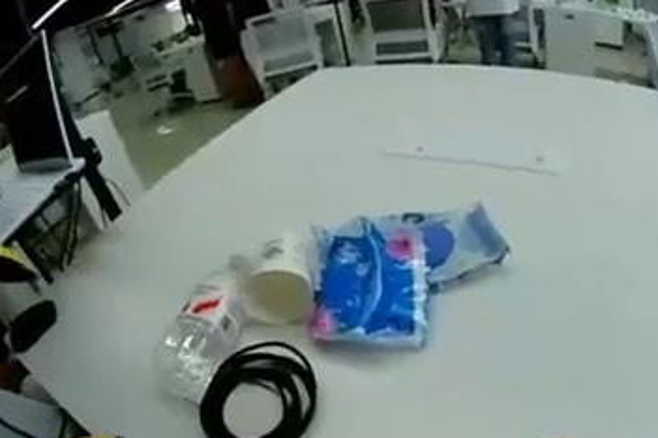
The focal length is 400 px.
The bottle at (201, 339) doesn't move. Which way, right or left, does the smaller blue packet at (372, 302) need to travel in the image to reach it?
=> left
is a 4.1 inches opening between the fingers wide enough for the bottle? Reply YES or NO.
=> YES
